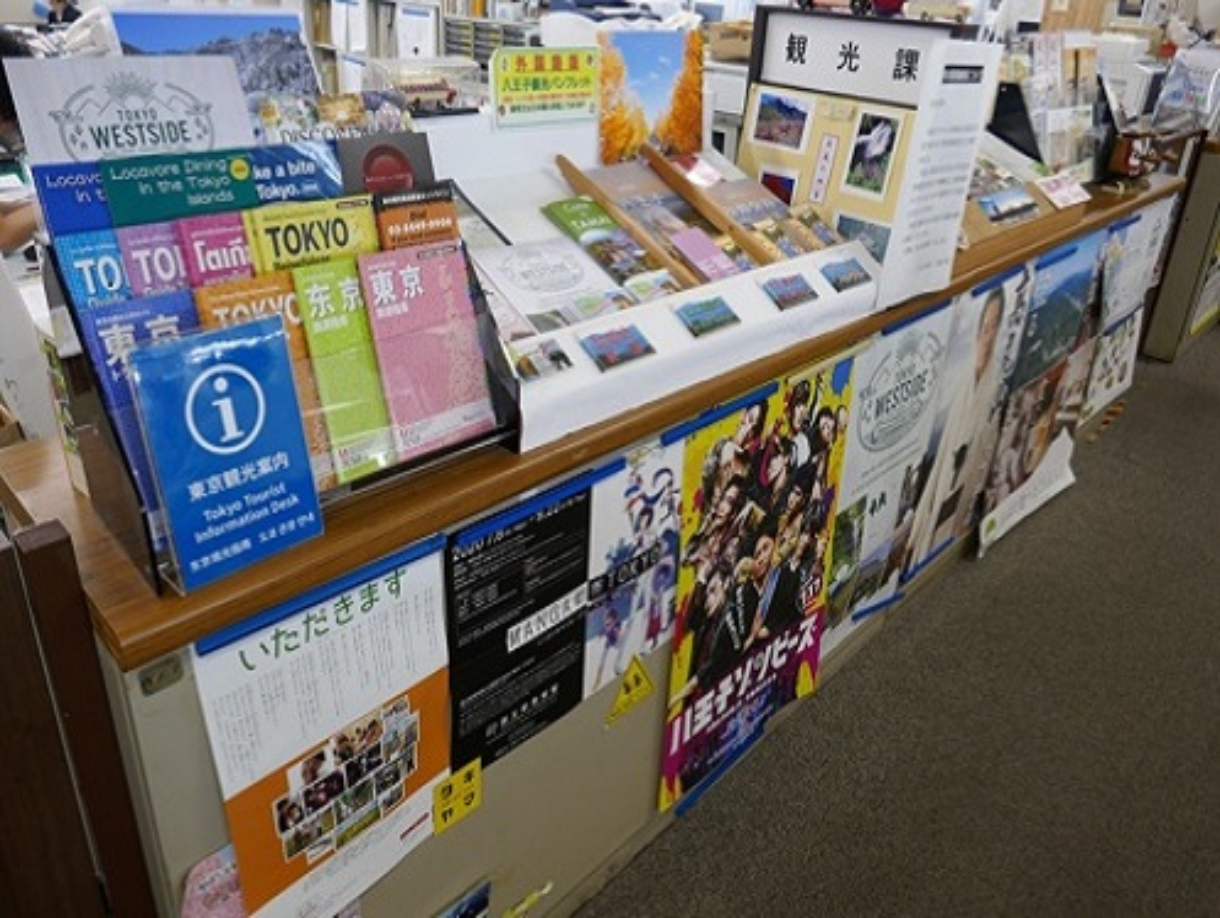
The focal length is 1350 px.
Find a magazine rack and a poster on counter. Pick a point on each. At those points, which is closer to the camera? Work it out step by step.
Magazine rack: pixel (119, 455), depth ≈ 135.2 cm
Poster on counter: pixel (752, 565), depth ≈ 231.0 cm
Compare the depths: 135.2 < 231.0
Closer to the camera: magazine rack
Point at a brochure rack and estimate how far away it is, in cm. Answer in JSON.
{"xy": [288, 298], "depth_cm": 145.9}
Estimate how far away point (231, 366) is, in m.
1.362
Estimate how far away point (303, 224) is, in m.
1.475
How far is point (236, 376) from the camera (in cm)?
136.9
